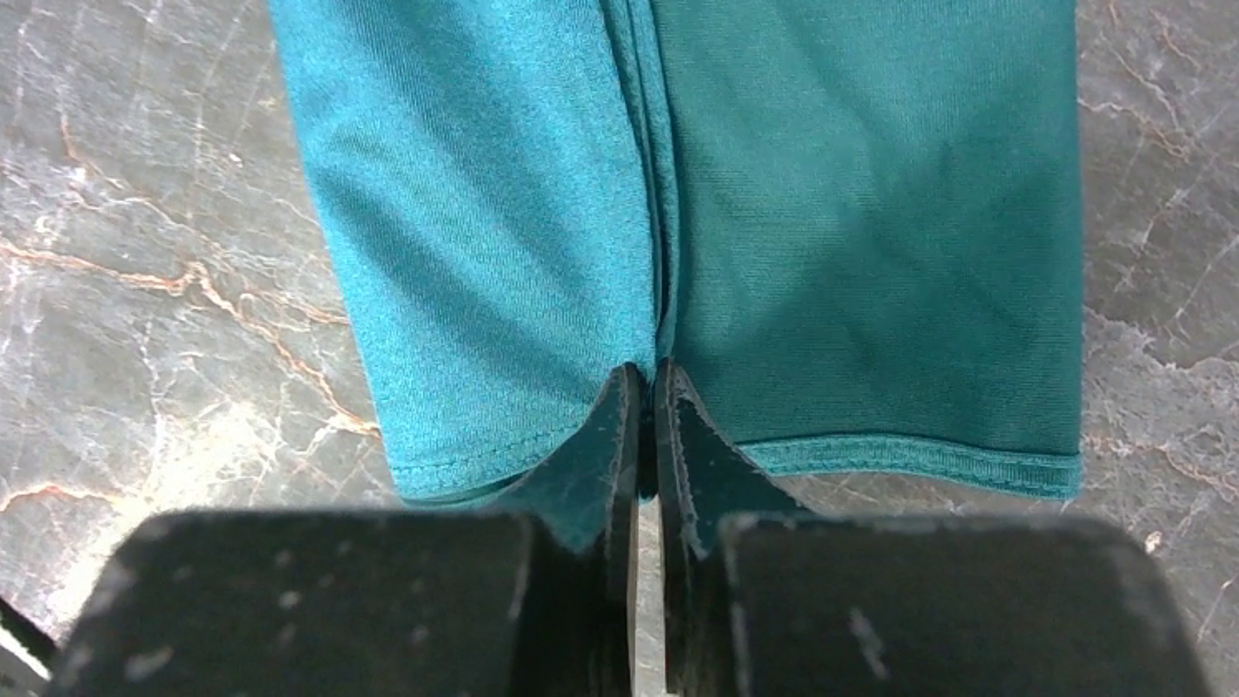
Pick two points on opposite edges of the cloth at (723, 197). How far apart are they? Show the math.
True size ≈ 15.3 cm
Endpoints: (316, 200), (1077, 195)
Apparent size = √((1077 − 316)² + (200 − 195)²) = 761 px
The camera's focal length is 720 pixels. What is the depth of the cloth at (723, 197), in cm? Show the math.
Distance = focal length × true size / apparent size = 720 × 15.3 / 761 = 14.5 cm
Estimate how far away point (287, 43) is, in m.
0.144
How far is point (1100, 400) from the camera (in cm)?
15.4
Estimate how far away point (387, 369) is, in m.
0.153
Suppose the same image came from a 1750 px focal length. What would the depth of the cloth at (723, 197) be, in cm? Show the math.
Distance = focal length × true size / apparent size = 1750 × 15.3 / 761 = 35.2 cm
